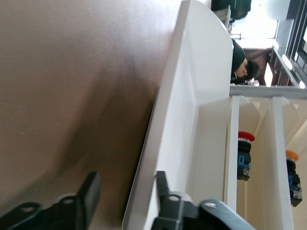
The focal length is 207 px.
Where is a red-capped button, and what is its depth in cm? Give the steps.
Location: (245, 150)
Edge pixels: (245, 180), (246, 132)
Apparent size = √((246 − 245)² + (180 − 132)²) = 48 px
True size ≈ 8.1 cm
Depth = focal length × true size / apparent size = 207 × 8.1 / 48 = 34.9 cm
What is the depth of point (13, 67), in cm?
13.1
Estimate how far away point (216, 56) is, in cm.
31.1
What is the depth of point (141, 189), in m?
0.175
